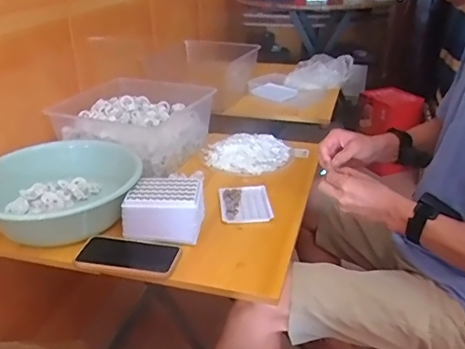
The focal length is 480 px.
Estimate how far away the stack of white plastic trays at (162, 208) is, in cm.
85.9
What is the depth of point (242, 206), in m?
0.938
